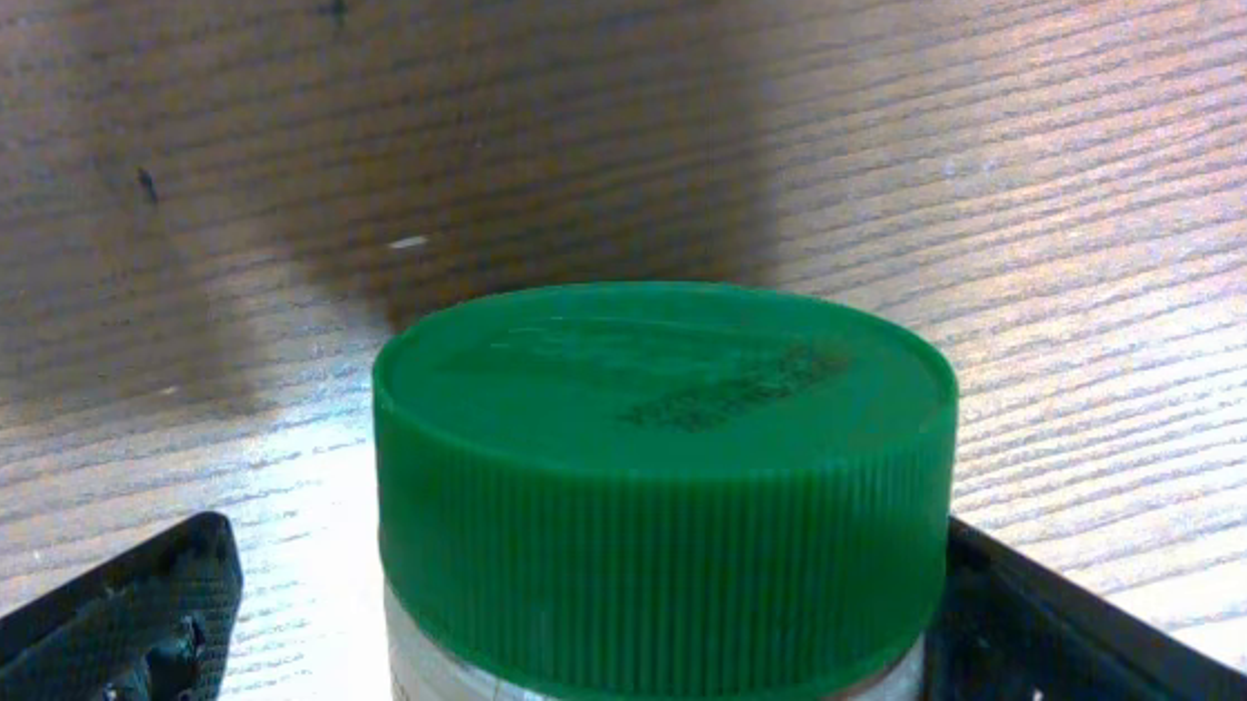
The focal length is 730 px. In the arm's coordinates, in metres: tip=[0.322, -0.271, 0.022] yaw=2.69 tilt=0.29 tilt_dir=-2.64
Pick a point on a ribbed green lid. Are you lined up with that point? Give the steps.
Ribbed green lid: at (668, 443)
Spot straight below the gripper: (532, 463)
Error right in the picture ≈ 0.005 m
Error up in the picture ≈ 0.026 m
Picture right, in the arm's axes = (cos(yaw), sin(yaw)) = (cos(2.69), sin(2.69)) = (-0.900, 0.436)
Picture up, in the arm's axes = (-sin(yaw), cos(yaw)) = (-0.436, -0.900)
Move = error right · picture right + error up · picture up = 0.005 · (-0.900, 0.436) + 0.026 · (-0.436, -0.900) = (-0.016, -0.021) m
Target = tip + move = (0.322, -0.271) + (-0.016, -0.021) = (0.306, -0.292) m
Length of the move = √((-0.016)² + (-0.021)²) = 0.026 m
Lined up (within 0.02 m)? 0.026 ≥ 0.02, so no
